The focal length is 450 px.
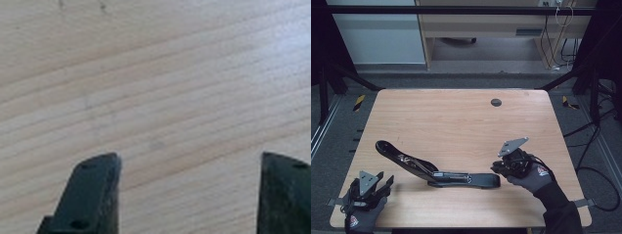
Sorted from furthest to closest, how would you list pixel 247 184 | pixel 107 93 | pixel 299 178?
pixel 107 93 → pixel 247 184 → pixel 299 178

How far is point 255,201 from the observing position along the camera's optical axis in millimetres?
148

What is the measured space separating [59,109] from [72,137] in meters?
0.017

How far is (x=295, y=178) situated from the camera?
0.091 m

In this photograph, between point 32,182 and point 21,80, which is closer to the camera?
point 32,182

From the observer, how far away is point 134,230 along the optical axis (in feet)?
0.469

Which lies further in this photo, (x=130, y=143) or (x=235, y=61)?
(x=235, y=61)

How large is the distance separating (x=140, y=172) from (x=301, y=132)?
2.42 inches

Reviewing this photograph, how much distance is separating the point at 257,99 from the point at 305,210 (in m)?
0.107

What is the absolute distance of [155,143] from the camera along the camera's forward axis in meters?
0.169

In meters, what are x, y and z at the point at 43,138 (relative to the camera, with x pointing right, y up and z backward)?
(-0.044, -0.009, -0.175)

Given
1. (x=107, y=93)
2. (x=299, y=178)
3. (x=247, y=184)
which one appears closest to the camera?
(x=299, y=178)

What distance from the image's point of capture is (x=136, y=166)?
16.2cm

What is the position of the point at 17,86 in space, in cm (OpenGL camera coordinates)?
(-6.0, 1.3, -19.8)

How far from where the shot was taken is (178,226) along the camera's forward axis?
14.3 cm

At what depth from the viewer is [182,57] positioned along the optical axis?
205mm

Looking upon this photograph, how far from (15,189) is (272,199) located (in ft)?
0.319

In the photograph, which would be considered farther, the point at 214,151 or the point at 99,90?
the point at 99,90

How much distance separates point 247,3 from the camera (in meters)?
0.232

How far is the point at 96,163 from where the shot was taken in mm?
100

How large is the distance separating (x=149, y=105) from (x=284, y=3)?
9.6 cm

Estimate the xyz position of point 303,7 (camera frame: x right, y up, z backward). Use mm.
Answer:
(71, 52, -227)

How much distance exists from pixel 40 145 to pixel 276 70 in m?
0.102
